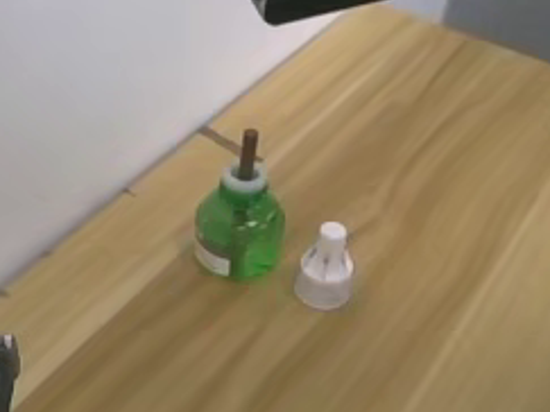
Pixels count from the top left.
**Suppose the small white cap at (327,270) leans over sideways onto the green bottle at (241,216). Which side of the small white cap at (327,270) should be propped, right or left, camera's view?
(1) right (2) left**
2

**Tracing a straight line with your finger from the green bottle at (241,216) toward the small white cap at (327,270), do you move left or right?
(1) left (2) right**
2

